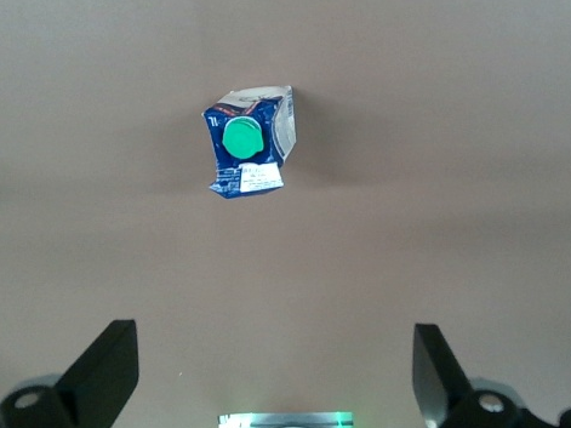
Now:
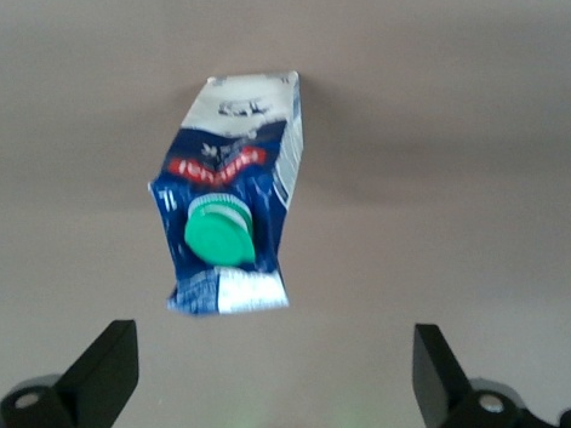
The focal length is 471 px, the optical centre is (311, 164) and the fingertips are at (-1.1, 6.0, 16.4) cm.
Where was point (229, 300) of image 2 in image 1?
[248, 183]
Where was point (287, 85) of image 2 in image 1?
[284, 88]
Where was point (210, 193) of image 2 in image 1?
[238, 116]
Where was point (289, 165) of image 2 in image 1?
[285, 138]
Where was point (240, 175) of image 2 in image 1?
[253, 109]
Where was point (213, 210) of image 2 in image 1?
[239, 122]
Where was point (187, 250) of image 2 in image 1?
[223, 149]
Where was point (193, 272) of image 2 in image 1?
[226, 166]
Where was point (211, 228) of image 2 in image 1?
[238, 131]
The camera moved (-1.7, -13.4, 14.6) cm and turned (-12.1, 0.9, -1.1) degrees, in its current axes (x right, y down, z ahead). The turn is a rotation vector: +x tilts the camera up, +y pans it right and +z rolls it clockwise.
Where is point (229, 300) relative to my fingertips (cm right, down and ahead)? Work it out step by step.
Same point in image 1: (248, 183)
Lens distortion: small
With the camera's turn undone = (248, 183) rotated by (12.1, -0.9, 1.1) degrees = (240, 81)
Shift in y = 81 - 300 = -219 px
Pixels from centre = 81 - 164 = -83 px
Depth = (focal length * move down - pixels from centre * move ahead) / shift = (471 * (-13.4) - (-83) * 14.6) / (-219) = (-6311.4 - (-1211.8)) / (-219) = -5099.6 / (-219) = 23.3 cm
Right of the camera = (x - centre x) * depth / focal length = (229 - 311) * 23.3 / 471 = -4.1 cm
Down from the camera = (y - centre y) * depth / focal length = (300 - 164) * 23.3 / 471 = 6.7 cm
Offset = (right, down, depth) - fingertips = (-4.1, 6.7, 23.3) - (-1.1, 6.0, 16.4) = (-3.0, 0.7, 6.9) cm
If I closed now, would that point be between the fingertips? no
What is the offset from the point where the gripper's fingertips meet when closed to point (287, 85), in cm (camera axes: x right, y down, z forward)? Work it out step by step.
Same point in image 1: (284, 88)
Lens distortion: small
With the camera's turn undone = (284, 88) rotated by (12.1, -0.9, 1.1) degrees = (277, -20)
Shift in y = -20 - 85 = -105 px
Pixels from centre = -20 - 164 = -184 px
Depth = (focal length * move down - pixels from centre * move ahead) / shift = (471 * (-13.4) - (-184) * 14.6) / (-105) = (-6311.4 - (-2686.4)) / (-105) = -3625 / (-105) = 34.5 cm
Right of the camera = (x - centre x) * depth / focal length = (287 - 311) * 34.5 / 471 = -1.8 cm
Down from the camera = (y - centre y) * depth / focal length = (85 - 164) * 34.5 / 471 = -5.8 cm
Offset = (right, down, depth) - fingertips = (-1.8, -5.8, 34.5) - (-1.1, 6.0, 16.4) = (-0.7, -11.8, 18.1) cm
If I closed now, would that point be between the fingertips? no
